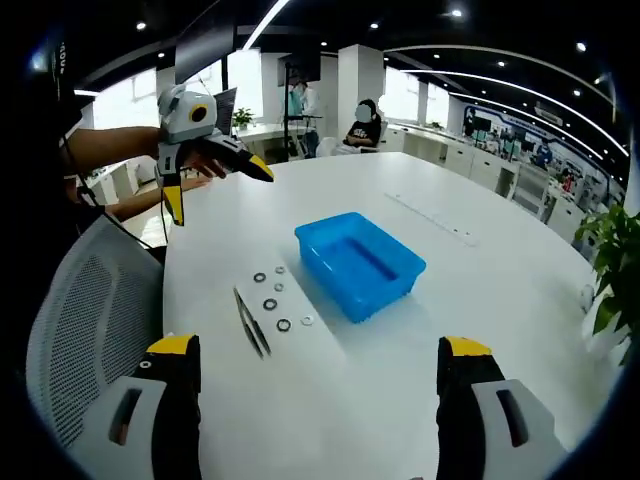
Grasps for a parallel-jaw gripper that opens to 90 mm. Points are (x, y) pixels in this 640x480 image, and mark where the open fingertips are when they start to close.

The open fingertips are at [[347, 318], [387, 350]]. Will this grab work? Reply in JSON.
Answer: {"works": false, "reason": "finger_hits_object"}

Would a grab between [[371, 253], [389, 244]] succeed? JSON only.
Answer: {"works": true}

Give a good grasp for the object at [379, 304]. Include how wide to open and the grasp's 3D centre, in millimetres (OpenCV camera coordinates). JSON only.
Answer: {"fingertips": [[303, 277], [334, 267]], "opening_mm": 49, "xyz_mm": [-3, 39, 292]}

